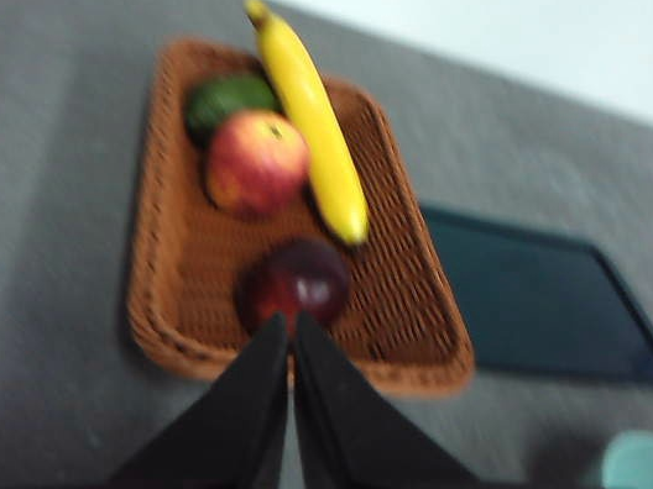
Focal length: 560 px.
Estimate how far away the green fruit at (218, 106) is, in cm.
44.2
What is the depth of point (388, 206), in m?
0.42
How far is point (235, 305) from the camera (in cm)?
34.0
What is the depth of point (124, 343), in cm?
31.4
